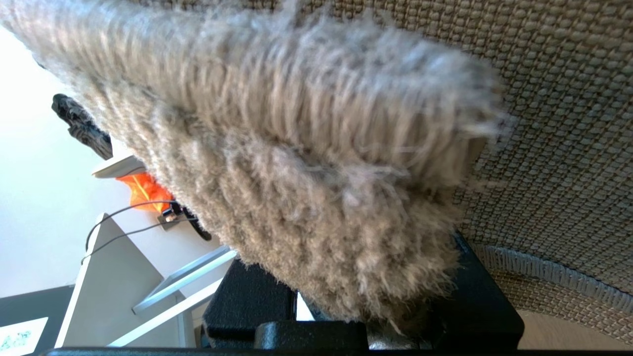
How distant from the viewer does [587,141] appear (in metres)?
0.102
